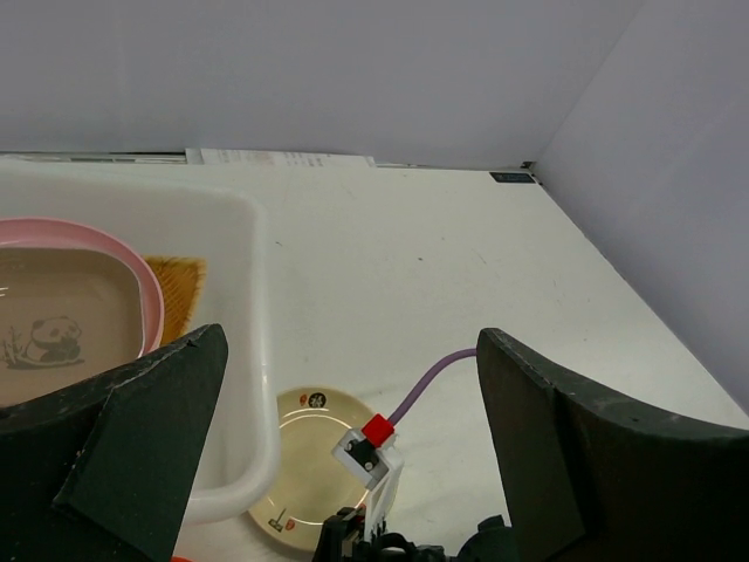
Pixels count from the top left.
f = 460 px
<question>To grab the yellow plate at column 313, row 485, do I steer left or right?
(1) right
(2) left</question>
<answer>(2)</answer>
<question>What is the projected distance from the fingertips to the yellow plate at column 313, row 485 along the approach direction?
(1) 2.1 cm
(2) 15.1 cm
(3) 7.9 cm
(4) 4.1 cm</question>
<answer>(4)</answer>
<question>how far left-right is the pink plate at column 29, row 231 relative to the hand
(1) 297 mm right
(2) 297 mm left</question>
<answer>(2)</answer>
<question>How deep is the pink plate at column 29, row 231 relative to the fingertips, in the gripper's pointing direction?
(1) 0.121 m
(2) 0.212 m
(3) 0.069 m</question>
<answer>(2)</answer>
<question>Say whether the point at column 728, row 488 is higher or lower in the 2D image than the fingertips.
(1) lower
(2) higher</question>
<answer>(1)</answer>
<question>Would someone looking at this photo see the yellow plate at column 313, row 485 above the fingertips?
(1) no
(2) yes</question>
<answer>(1)</answer>
